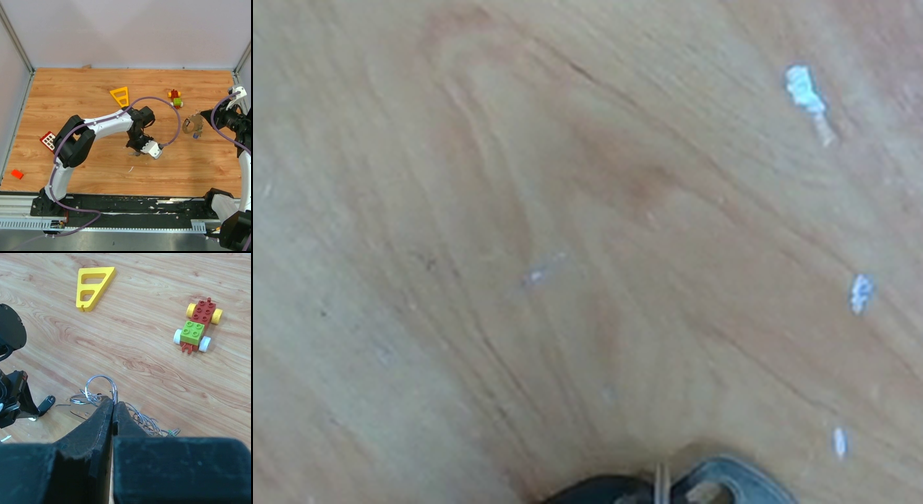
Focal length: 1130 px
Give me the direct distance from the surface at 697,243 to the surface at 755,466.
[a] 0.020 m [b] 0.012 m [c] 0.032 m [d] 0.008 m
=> [c] 0.032 m
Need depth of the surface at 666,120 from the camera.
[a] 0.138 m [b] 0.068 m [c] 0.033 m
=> [a] 0.138 m
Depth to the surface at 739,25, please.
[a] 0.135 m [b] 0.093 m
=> [a] 0.135 m
